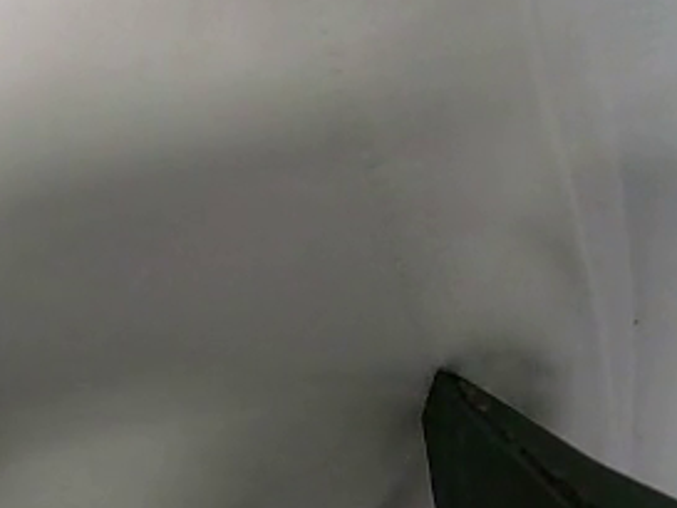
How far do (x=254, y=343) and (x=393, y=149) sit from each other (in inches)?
1.41

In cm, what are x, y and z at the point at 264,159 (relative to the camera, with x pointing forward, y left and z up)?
(13.5, 1.1, 1.3)

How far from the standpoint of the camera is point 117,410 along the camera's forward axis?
0.150 meters

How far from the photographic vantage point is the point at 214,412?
0.151m

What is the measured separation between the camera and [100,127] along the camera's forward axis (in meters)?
0.131

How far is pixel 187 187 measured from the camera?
5.33 inches

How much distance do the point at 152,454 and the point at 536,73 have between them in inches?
3.21

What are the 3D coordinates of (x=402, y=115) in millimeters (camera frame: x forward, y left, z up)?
(134, -8, 19)

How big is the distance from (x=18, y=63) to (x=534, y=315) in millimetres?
82

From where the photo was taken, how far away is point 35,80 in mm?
127

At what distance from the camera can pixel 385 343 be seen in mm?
148

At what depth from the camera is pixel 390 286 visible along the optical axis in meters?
0.144

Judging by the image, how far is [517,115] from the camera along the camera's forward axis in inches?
5.32

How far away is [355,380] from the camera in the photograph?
5.92 inches

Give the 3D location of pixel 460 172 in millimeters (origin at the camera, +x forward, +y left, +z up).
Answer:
(138, -16, 11)

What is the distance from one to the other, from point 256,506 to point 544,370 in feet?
0.167

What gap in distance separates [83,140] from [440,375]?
63 mm

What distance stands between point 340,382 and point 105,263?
0.133ft
